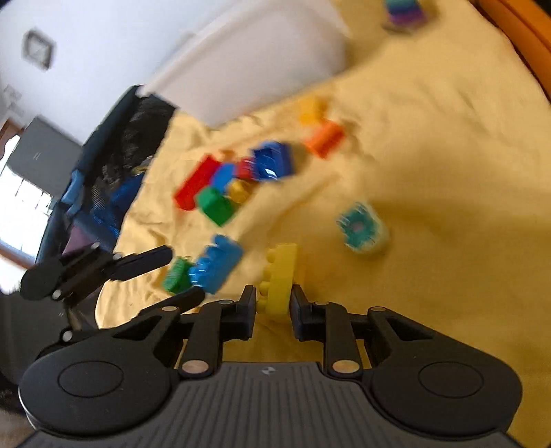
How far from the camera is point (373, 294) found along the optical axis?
0.135m

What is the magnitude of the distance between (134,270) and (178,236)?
10.8 cm

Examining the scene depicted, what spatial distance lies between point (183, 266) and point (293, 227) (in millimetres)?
114

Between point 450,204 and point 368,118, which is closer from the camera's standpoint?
point 450,204

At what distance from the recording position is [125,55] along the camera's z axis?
793 mm

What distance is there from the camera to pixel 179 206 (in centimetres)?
29.1

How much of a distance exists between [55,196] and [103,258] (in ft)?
6.871

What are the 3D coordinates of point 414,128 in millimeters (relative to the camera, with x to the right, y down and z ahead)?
(103, -77, 159)

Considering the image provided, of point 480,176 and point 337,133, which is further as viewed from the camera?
point 337,133

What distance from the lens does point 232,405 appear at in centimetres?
4.3

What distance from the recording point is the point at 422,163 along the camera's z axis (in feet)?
0.482

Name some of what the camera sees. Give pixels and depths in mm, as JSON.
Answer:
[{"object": "yellow brick", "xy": [279, 279], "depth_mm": 137}]

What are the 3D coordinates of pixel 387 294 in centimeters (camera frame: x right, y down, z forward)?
(6.2, 3.4, 13.0)

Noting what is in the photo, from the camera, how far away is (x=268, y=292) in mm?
133

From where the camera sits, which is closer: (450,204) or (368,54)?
(450,204)

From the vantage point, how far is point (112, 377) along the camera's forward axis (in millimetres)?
44

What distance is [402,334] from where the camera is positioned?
2.92 inches

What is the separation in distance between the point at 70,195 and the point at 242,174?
1.653 feet
